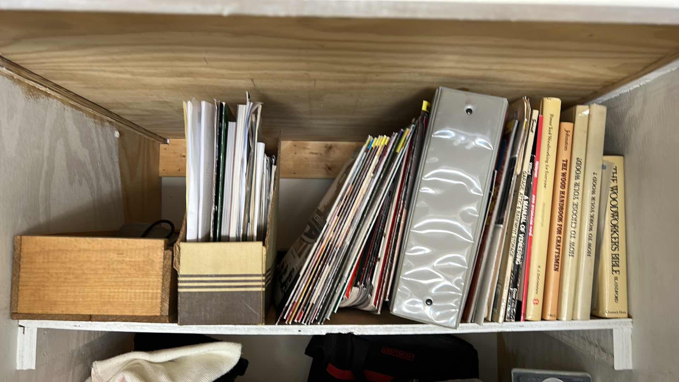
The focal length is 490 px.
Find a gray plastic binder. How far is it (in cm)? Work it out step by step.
Pixel: (447, 207)
Endpoints: (423, 321), (472, 93)
Apparent size = √((472 − 423)² + (321 − 93)²) = 233 px
Actual size ≈ 29.3 cm
Depth = focal length × actual size / apparent size = 490 × 29.3 / 233 = 61.6 cm
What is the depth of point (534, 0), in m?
0.44
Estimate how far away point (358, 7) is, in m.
0.44
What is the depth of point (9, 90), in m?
0.60
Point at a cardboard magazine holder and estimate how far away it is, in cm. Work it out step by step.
Pixel: (228, 274)
Endpoints: (195, 324), (280, 143)
Apparent size = √((280 − 195)² + (324 − 143)²) = 200 px
Actual size ≈ 24.5 cm
Depth = focal length × actual size / apparent size = 490 × 24.5 / 200 = 60.0 cm
